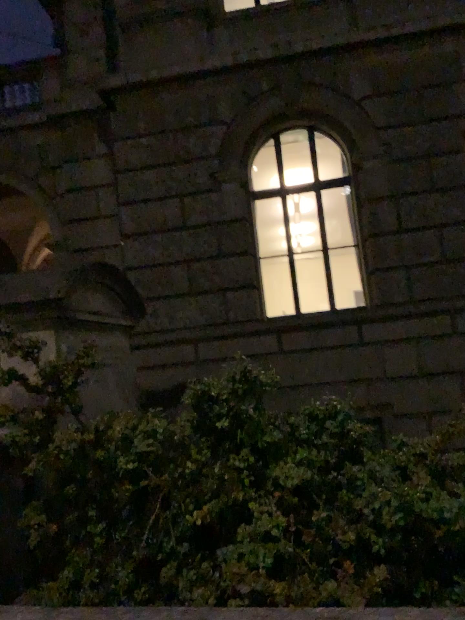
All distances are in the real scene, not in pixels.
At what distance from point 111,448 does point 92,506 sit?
0.78 meters

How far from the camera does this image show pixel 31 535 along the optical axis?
2.44 meters

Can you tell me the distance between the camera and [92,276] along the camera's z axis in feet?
14.0

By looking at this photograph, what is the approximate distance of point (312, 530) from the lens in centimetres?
143

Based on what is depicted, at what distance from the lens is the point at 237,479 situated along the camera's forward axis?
5.10 ft

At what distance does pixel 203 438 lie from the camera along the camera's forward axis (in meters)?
1.67

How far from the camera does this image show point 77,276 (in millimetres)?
4066

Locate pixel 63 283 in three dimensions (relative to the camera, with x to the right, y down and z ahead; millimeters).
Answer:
(-1234, -146, 3797)

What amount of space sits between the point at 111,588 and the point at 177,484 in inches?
21.6

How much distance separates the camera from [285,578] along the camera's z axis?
1313 millimetres

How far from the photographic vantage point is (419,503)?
129 centimetres

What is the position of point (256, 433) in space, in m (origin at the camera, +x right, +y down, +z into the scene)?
(0.08, 0.41, 1.62)

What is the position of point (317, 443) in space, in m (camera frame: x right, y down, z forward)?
(0.29, 0.48, 1.77)

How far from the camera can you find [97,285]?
4.33 meters
